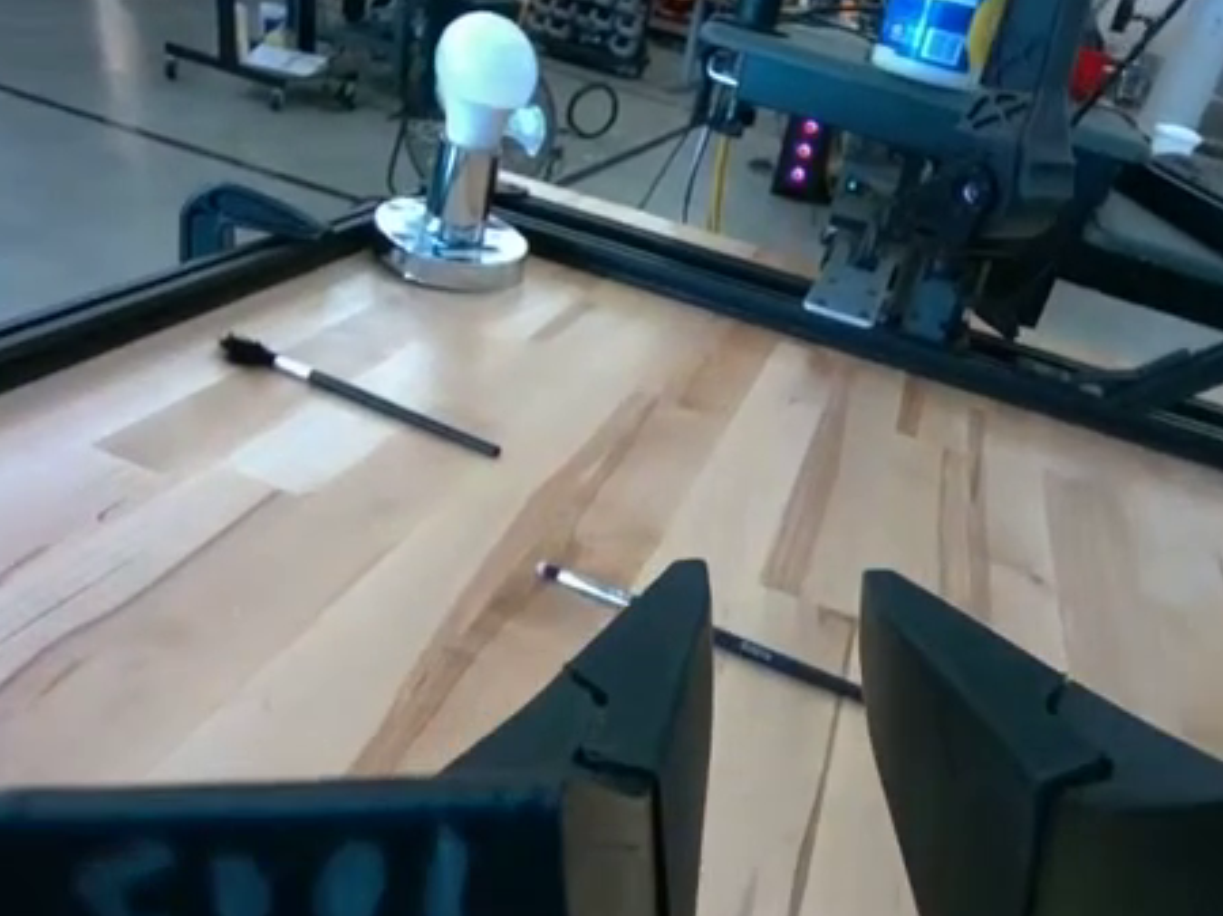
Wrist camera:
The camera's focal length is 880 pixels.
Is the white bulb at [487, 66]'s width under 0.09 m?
yes
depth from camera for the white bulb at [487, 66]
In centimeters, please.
about 50.3 cm
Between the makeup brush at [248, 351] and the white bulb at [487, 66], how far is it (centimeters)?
about 21.3 cm
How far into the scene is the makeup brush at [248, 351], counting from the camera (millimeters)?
about 419 mm
